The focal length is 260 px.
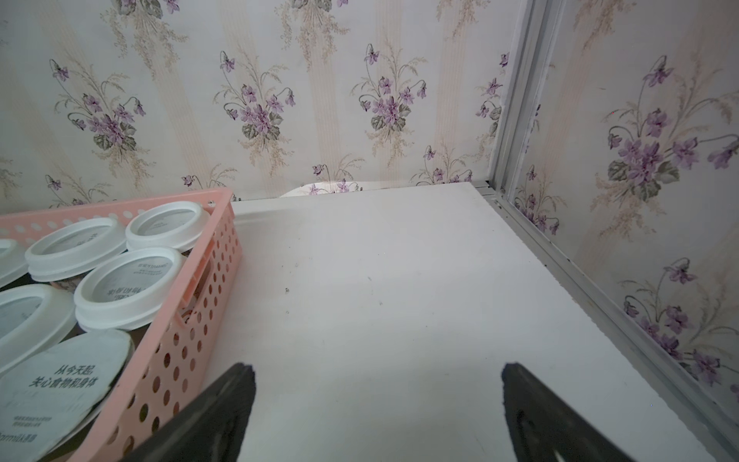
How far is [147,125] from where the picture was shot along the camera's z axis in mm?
429

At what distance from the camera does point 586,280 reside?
331 mm

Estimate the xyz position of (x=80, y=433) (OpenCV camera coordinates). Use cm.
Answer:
(-14.7, 9.7, 13.1)

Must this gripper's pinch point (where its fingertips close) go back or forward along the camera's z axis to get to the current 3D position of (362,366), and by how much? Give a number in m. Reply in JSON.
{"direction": "forward", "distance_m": 0.122}

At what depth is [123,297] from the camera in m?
0.189

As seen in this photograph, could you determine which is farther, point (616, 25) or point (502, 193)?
point (502, 193)

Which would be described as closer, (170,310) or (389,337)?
(170,310)

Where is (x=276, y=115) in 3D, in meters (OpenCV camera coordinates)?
(-0.158, -0.182, 0.441)

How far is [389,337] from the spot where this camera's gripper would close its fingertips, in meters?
0.149

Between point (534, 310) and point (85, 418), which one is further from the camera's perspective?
point (534, 310)

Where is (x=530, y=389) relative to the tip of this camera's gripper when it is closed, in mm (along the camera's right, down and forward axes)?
(48, -6, -18)

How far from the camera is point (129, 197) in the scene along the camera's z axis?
1.589ft

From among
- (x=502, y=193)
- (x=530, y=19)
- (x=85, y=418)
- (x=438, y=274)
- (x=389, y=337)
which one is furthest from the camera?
(x=502, y=193)

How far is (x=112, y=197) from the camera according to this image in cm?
48.1

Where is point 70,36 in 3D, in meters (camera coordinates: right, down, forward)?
(-0.420, -0.254, 0.364)

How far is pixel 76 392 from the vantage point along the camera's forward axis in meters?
0.140

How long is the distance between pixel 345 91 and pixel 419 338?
37.7cm

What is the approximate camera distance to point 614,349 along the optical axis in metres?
0.221

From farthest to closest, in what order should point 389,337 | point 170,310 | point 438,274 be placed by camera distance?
point 438,274
point 389,337
point 170,310

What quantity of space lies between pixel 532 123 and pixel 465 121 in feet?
0.353

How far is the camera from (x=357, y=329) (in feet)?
0.802

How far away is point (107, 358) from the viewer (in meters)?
0.153

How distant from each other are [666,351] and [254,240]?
48.9cm

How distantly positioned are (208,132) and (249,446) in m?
0.441

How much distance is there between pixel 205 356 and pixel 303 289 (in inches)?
4.04

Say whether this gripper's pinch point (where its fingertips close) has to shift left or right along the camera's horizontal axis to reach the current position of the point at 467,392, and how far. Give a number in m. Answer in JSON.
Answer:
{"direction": "right", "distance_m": 0.075}

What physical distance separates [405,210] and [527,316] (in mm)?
214
